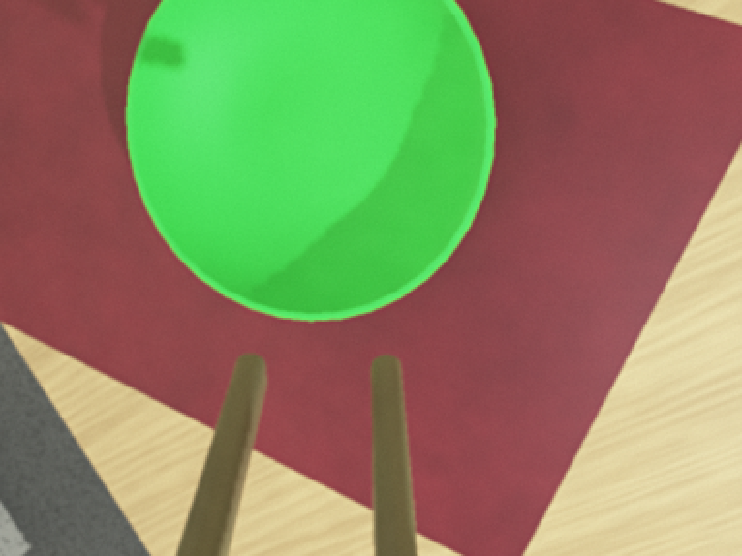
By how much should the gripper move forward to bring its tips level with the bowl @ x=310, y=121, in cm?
~17.0cm
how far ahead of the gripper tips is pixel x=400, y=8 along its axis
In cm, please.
~15.7cm
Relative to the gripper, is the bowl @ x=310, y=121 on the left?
yes
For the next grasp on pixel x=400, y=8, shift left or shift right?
right
